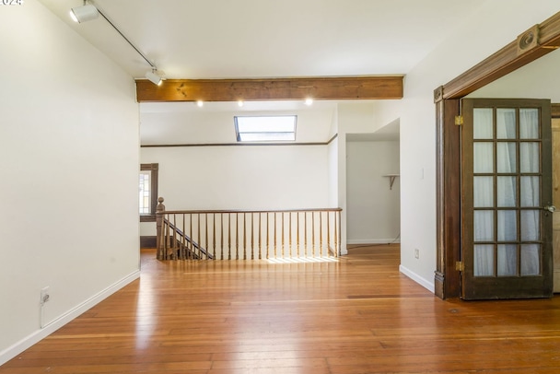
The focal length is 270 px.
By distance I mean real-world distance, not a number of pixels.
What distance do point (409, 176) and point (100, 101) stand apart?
3.63m

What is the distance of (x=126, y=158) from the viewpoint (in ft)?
10.8

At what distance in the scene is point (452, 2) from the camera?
2.17 meters

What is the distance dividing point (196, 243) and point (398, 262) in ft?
13.3

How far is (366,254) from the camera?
4773 millimetres

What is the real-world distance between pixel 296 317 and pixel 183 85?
3090 millimetres

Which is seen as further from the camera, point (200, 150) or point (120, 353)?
point (200, 150)

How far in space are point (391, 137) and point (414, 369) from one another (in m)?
4.49

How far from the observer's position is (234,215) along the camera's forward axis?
6.09 meters

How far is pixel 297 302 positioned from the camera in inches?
107

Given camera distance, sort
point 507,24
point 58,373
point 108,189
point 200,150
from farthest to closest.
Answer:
point 200,150 → point 108,189 → point 507,24 → point 58,373

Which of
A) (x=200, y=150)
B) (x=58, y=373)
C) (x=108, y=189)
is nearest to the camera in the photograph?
(x=58, y=373)

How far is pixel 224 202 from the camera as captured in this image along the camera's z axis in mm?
6109

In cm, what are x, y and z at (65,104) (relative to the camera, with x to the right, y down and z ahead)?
(-186, -71, 233)

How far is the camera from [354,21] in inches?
92.8

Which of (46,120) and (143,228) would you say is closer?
(46,120)

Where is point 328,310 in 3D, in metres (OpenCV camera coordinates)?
(0.45, 1.15, 2.52)

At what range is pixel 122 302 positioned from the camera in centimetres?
274

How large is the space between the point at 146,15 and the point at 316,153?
4.34 meters

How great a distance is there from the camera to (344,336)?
2058 millimetres

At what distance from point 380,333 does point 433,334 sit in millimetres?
391

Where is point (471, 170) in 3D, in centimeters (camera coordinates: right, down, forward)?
(188, -16, 270)

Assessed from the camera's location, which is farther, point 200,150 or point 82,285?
point 200,150
